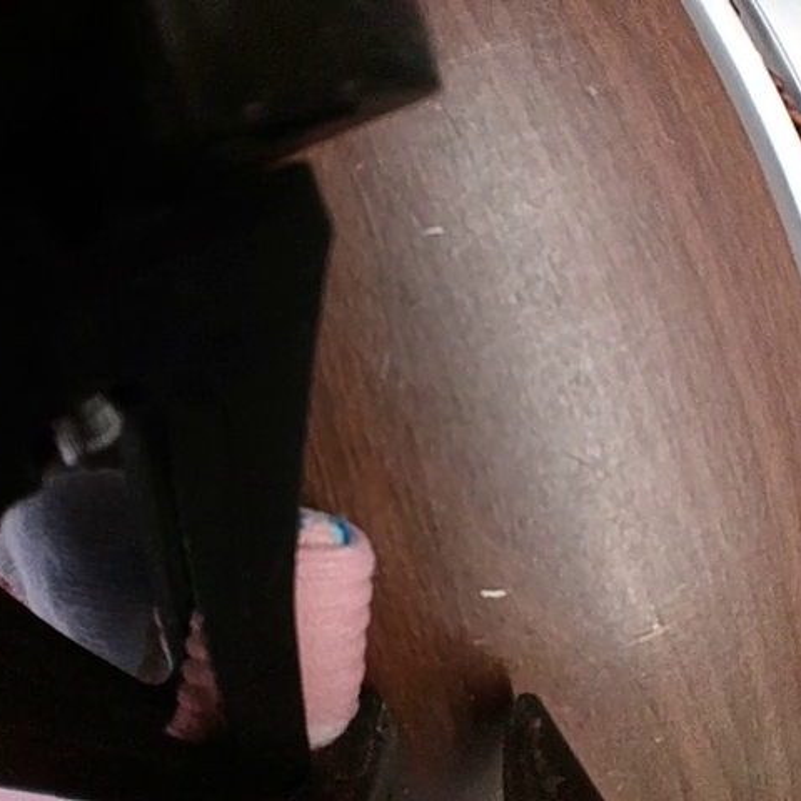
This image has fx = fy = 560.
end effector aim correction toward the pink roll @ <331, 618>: Left: 1.7 cm and up: 3.0 cm.
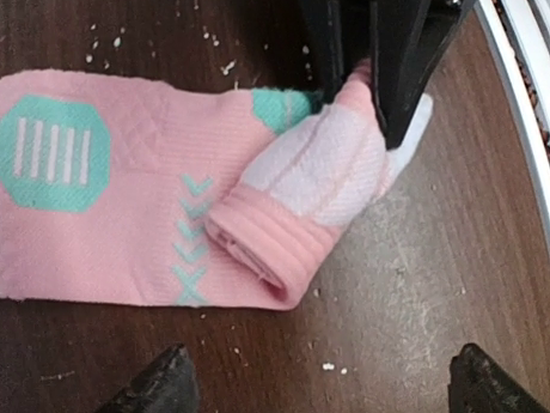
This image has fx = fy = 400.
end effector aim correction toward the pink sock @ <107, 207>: Left: 8.7 cm and up: 0.9 cm.
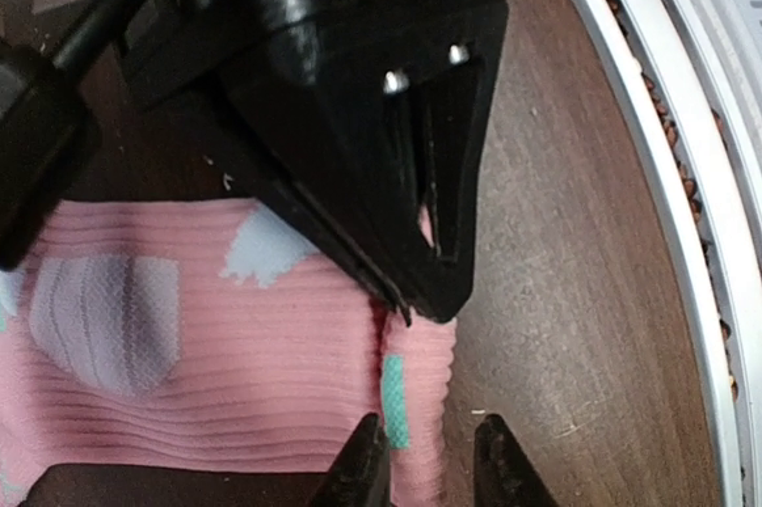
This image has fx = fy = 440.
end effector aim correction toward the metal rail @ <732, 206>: Right: 12.1 cm and up: 2.5 cm.
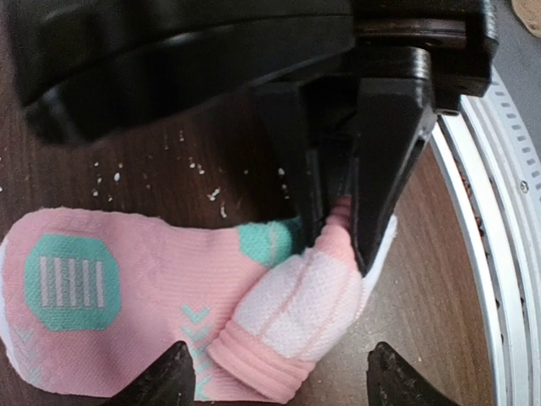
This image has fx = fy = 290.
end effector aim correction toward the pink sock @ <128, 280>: Left: 7.3 cm and up: 0.7 cm.
